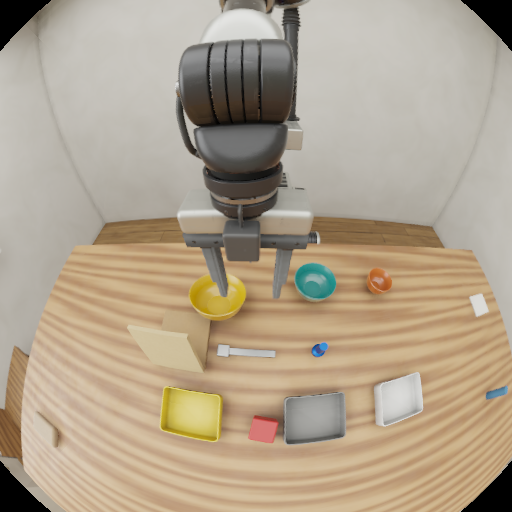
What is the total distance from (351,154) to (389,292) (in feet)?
4.32

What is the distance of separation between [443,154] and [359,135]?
100.6 centimetres

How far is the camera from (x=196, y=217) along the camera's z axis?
17.4 centimetres

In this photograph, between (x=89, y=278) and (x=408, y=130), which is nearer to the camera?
(x=89, y=278)

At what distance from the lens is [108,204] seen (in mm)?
1763

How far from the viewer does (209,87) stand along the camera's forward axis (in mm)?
84

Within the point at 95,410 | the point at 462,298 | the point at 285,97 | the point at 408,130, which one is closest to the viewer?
the point at 285,97

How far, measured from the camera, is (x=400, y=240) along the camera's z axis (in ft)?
5.50

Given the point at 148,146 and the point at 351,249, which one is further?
the point at 148,146

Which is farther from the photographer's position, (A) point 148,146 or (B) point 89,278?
(A) point 148,146

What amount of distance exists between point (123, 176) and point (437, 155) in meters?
3.05

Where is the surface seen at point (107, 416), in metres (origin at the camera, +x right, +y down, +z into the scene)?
(-0.382, 0.412, 0.281)

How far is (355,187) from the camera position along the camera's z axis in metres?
1.58

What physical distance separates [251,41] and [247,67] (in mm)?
25

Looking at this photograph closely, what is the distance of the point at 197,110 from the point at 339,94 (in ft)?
4.90

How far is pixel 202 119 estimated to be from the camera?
0.11 metres

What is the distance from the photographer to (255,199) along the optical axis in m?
0.15

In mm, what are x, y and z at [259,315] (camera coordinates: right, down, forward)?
(9, 149, 478)

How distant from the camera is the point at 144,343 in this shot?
0.33 meters

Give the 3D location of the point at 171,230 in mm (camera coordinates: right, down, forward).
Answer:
(-835, -252, 1818)

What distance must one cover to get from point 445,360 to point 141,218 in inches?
101.37

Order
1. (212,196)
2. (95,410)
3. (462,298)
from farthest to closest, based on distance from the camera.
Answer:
(462,298) > (95,410) > (212,196)

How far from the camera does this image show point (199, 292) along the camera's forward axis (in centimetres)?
48.6
